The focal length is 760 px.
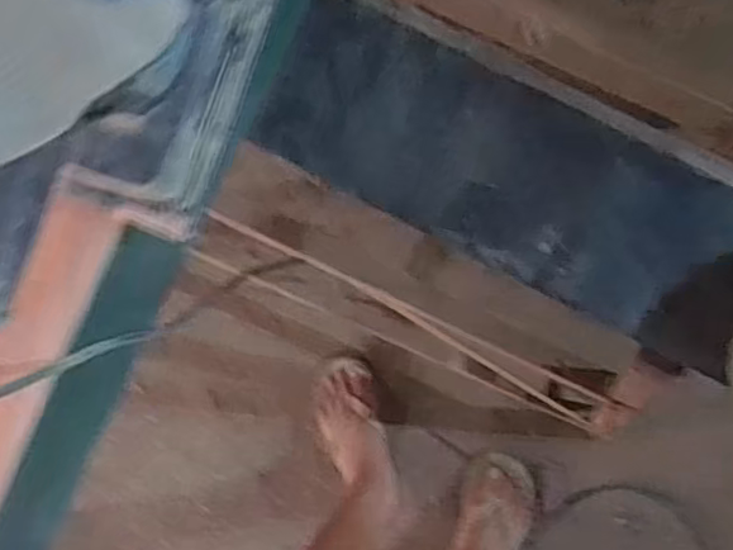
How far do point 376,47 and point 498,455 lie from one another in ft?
2.896

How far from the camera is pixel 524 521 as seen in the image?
127.2cm

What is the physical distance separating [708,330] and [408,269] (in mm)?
702

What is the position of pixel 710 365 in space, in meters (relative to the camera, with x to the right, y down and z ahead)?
(0.247, 0.065, 0.539)

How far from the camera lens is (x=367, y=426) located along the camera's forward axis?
1.241 m

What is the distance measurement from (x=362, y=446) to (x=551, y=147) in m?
0.819

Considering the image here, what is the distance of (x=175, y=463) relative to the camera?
4.533 ft

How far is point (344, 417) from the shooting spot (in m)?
1.278

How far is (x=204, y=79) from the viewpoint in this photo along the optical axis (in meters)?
0.397

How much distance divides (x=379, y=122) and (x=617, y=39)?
29.51 inches

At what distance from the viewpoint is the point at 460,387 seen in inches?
49.58

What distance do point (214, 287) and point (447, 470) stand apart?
1.654 ft

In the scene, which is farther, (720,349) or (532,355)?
(532,355)

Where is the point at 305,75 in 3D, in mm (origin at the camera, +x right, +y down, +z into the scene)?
(-45, -149, 571)

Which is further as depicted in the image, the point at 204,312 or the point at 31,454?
the point at 204,312

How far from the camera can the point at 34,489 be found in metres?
0.541

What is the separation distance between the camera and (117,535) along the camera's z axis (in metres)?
1.424

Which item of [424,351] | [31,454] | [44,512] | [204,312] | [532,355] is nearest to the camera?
[31,454]

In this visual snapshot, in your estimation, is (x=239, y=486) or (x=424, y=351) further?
(x=239, y=486)

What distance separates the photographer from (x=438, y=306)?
1194mm

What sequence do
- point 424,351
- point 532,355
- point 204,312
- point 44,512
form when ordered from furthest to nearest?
1. point 204,312
2. point 424,351
3. point 532,355
4. point 44,512

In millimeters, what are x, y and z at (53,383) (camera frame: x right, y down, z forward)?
(-194, 67, 481)

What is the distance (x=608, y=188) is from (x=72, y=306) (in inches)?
14.62
